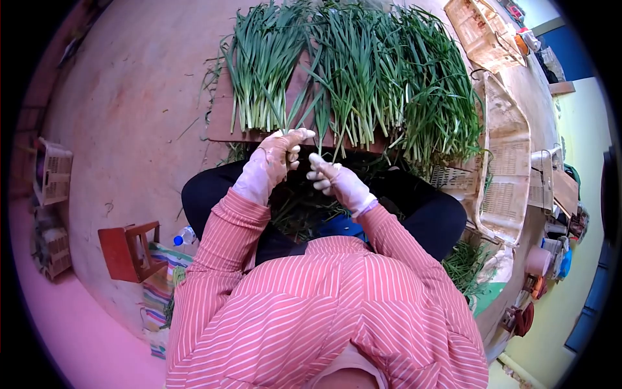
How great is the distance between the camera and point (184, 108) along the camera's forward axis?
2.362 feet

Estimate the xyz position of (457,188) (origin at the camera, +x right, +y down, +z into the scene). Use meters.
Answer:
(0.547, -0.033, 0.613)

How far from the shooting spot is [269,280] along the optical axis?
0.212 metres

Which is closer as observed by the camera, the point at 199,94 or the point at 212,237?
the point at 212,237

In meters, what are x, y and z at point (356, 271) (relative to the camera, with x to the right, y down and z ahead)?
(0.051, 0.088, 0.222)

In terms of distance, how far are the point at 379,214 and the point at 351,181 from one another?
83 millimetres

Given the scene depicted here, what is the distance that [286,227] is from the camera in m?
0.771

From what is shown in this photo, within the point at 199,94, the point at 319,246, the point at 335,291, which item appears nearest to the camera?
the point at 335,291

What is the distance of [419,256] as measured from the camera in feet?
1.020

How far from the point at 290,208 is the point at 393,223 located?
45.4 centimetres

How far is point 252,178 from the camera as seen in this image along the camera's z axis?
29.5 centimetres

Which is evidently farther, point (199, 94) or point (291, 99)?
point (199, 94)

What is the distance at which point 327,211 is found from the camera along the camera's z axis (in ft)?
2.176

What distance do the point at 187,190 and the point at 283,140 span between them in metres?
0.205

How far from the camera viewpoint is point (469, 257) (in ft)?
2.851

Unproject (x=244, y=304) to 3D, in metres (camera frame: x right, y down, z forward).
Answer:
(-0.075, 0.116, 0.185)

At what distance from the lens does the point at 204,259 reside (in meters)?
0.271

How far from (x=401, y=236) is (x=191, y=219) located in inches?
15.66

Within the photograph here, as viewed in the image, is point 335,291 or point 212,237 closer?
point 335,291

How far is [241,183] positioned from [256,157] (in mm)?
46

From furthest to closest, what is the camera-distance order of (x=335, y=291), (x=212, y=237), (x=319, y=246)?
(x=319, y=246), (x=212, y=237), (x=335, y=291)

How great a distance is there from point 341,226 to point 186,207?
0.458m

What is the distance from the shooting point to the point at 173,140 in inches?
28.74
